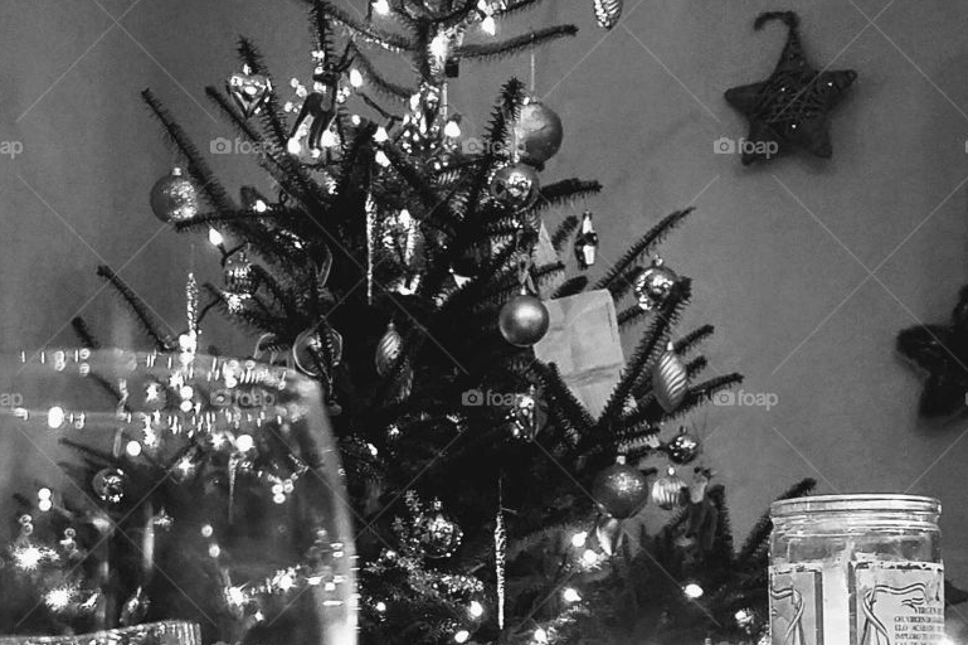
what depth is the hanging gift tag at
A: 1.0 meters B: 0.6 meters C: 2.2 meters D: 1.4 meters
C
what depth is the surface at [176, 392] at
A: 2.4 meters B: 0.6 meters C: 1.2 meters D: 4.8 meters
B
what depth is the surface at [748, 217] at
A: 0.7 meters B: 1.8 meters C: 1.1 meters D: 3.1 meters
D
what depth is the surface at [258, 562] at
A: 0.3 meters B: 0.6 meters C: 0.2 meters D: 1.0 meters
B
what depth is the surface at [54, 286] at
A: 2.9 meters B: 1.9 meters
A
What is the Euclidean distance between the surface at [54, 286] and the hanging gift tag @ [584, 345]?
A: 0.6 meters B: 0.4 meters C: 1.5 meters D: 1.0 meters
D
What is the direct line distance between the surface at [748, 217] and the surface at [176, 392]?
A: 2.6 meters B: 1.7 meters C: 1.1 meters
A
